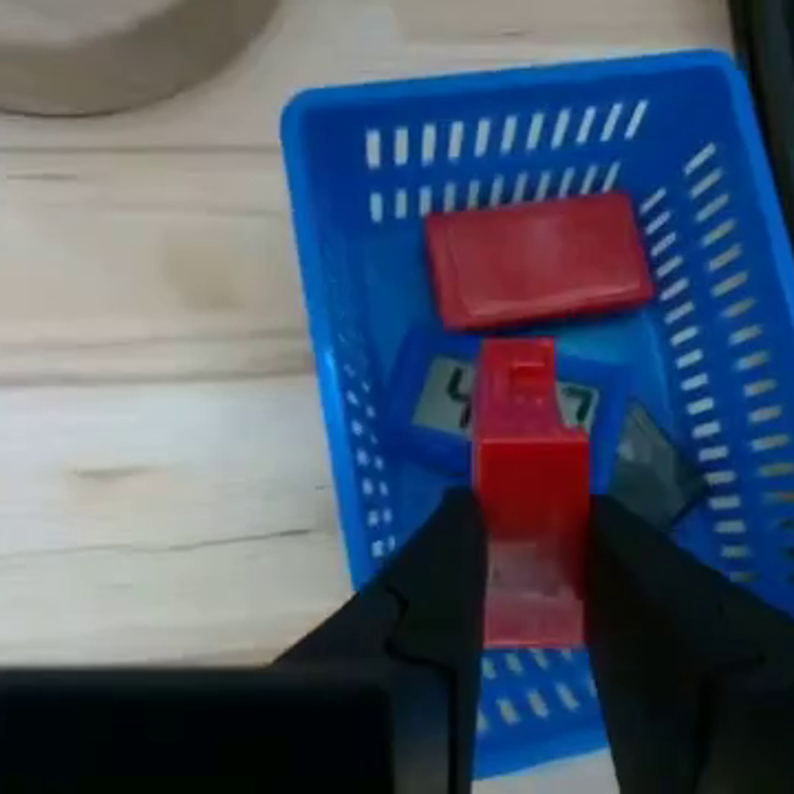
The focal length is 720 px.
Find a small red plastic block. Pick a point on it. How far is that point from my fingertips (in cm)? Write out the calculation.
Where the fingertips would meet: at (535, 522), depth ≈ 10.9 cm
Small red plastic block: at (523, 490), depth ≈ 9.3 cm
Forward = object depth − fingertip depth = 9.3 − 10.9 = -1.6 cm
Right of the fingertips ≈ -0.3 cm
Down from the fingertips ≈ -0.7 cm
Total distance = √(forward² + right² + down²) = √((-1.6)² + (-0.3)² + (-0.7)²) = 1.8 cm
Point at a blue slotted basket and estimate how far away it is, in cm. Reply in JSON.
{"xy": [338, 331], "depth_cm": 16.7}
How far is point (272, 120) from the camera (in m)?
0.227
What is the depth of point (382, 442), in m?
0.205
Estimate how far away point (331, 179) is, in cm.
18.8
